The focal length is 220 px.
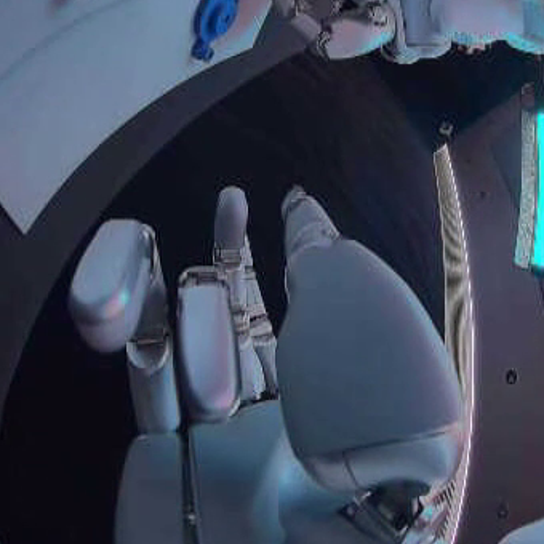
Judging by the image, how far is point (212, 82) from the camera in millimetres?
298

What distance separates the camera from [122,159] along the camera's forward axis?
0.693 feet

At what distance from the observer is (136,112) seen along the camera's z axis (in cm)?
17.6

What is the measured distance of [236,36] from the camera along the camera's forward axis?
0.232 m

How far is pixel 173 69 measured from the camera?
184 mm

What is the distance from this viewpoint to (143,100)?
0.175 metres

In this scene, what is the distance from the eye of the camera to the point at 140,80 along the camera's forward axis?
0.153 meters
